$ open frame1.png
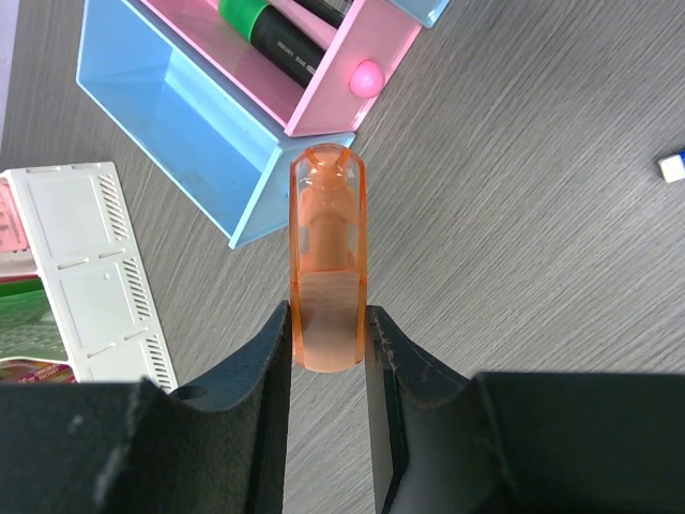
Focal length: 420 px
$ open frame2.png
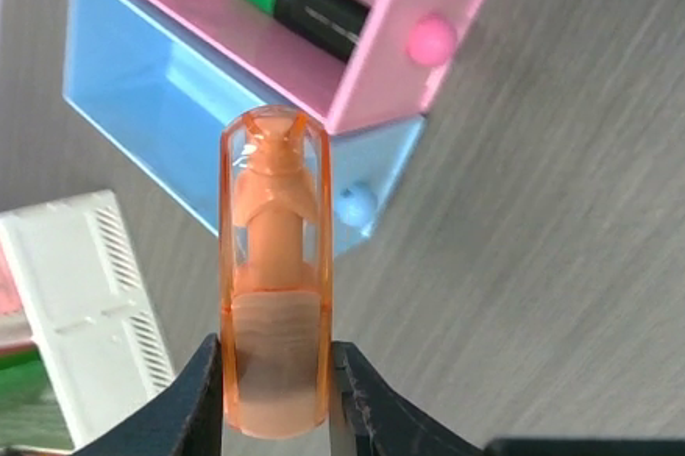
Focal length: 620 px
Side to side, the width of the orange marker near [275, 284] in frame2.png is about 2.4 centimetres.
